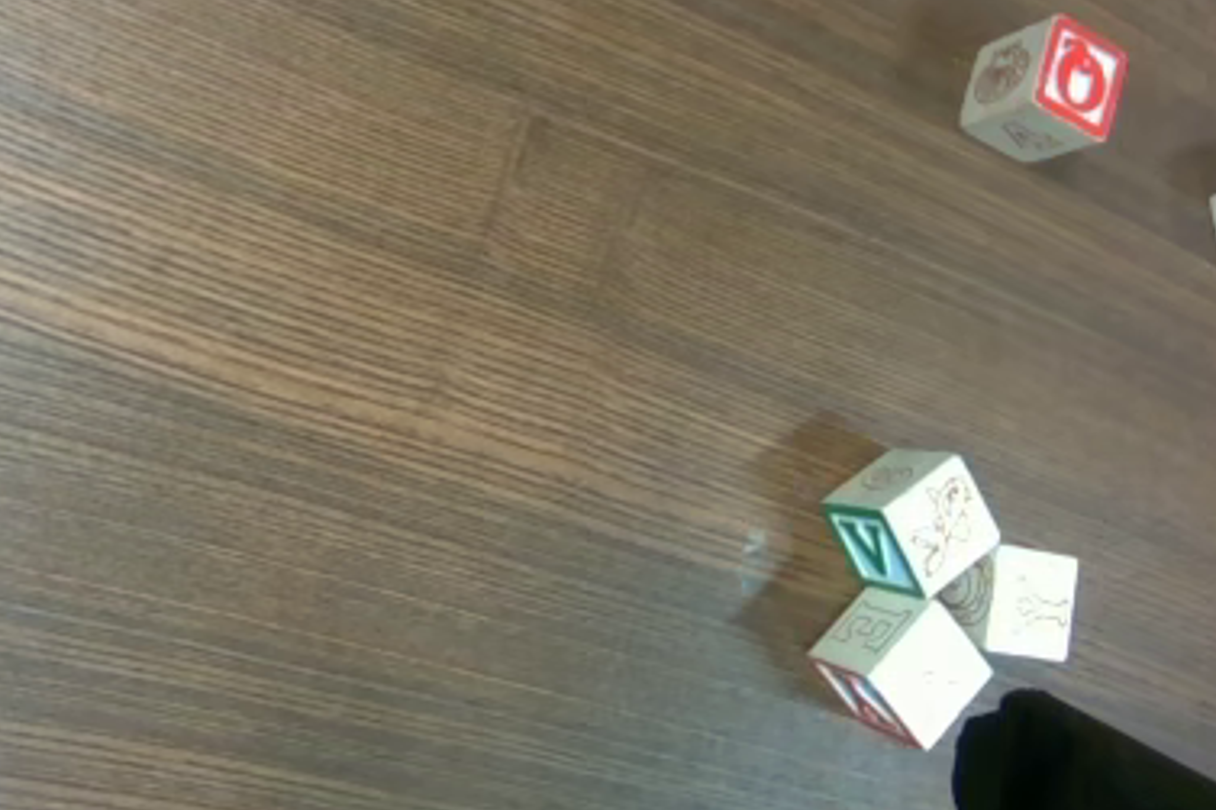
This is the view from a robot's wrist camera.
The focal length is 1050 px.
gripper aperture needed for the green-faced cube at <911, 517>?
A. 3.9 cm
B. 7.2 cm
A

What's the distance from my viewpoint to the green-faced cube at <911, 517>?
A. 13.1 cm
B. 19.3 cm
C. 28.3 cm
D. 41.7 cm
C

